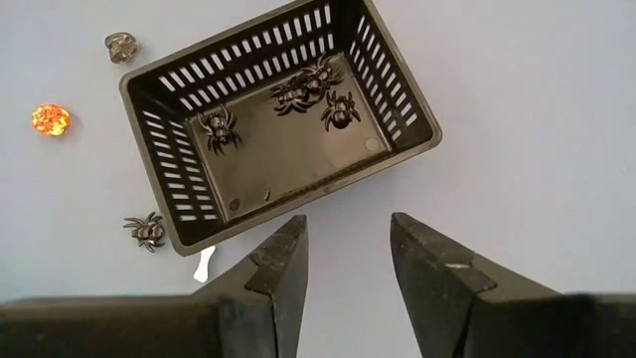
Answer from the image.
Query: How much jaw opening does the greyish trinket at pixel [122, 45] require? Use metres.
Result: 0.020 m.
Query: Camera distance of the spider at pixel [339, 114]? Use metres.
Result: 0.228 m.
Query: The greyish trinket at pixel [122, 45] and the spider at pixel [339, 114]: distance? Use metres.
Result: 0.172 m.
